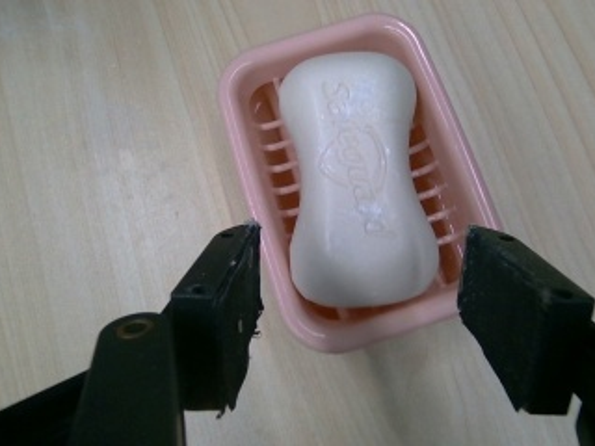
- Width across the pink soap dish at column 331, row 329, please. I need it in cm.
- Approximately 8.3cm
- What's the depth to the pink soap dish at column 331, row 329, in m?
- Approximately 0.140m
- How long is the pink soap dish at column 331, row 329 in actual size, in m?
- Approximately 0.117m
